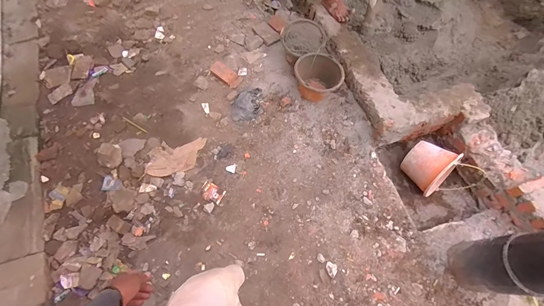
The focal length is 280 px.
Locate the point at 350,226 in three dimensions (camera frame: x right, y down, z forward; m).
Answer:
(0.364, 0.337, 1.280)

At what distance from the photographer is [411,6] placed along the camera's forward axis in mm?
1699

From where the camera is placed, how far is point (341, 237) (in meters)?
1.270

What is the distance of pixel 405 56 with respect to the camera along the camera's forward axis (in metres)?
1.551

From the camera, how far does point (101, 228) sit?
1.246 meters

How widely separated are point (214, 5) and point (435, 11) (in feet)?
4.367

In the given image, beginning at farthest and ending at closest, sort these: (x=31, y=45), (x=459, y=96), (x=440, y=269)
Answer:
(x=31, y=45)
(x=459, y=96)
(x=440, y=269)

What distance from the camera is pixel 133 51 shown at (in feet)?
5.294

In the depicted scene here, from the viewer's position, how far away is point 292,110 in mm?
1509

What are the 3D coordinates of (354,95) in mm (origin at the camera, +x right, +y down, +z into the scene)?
(438, -304, 1476)

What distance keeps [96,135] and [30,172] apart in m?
0.307

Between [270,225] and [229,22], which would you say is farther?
[229,22]

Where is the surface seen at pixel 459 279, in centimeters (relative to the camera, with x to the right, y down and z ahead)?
(76.1, 51.3, 112.9)

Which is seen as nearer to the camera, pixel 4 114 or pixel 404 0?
pixel 4 114

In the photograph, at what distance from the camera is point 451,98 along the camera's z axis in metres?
1.406

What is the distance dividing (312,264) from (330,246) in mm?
115

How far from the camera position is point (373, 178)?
1.414 m

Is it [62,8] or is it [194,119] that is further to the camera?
[62,8]

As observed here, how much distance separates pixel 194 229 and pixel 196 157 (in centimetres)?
35.8

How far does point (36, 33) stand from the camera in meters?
1.585

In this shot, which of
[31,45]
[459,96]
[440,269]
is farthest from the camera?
[31,45]

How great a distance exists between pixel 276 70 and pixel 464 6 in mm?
1228

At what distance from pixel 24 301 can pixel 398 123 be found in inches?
68.20
